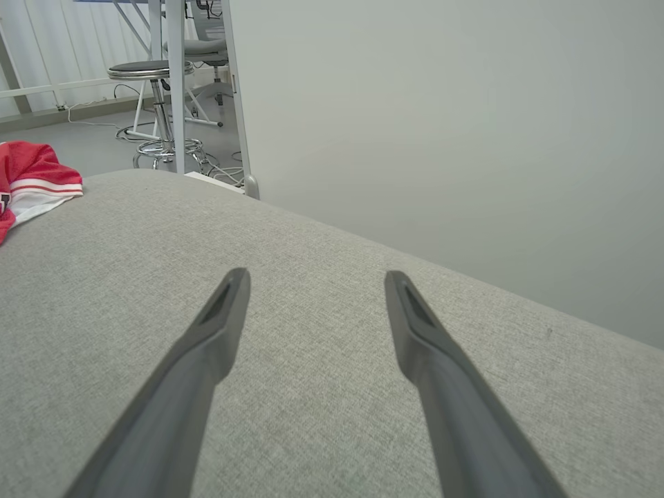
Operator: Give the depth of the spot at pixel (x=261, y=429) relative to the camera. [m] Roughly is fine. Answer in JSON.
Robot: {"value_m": 0.15}
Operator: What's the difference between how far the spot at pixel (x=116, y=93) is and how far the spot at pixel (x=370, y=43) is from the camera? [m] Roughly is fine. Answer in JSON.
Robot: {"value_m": 2.14}
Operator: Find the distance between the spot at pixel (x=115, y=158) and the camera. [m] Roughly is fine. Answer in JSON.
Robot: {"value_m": 1.63}
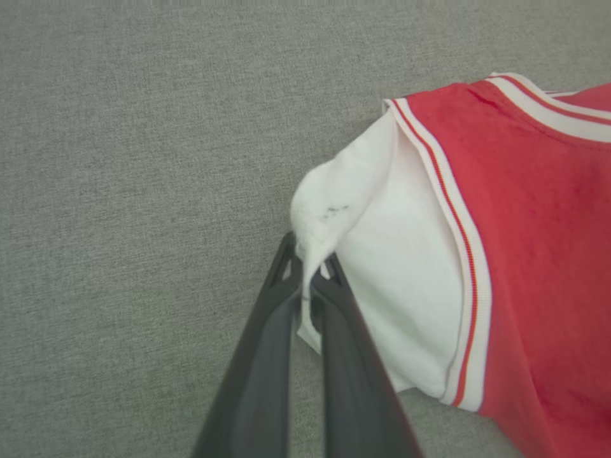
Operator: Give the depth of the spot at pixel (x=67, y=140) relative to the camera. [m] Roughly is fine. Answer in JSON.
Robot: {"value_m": 0.16}
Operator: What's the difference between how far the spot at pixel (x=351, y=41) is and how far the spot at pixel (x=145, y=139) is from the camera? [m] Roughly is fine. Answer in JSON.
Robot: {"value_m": 0.03}
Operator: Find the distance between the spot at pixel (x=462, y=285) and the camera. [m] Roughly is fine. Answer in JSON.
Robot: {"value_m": 0.14}
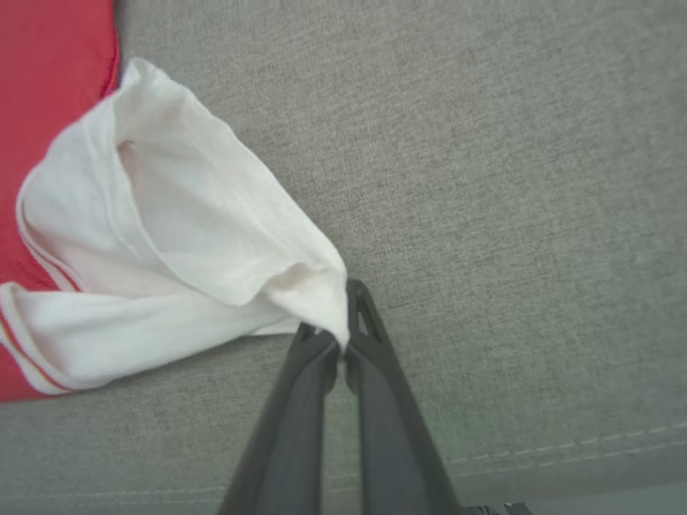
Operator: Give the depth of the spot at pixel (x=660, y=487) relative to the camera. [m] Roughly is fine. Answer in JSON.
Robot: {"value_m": 0.11}
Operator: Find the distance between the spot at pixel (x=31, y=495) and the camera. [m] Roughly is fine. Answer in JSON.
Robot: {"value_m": 0.17}
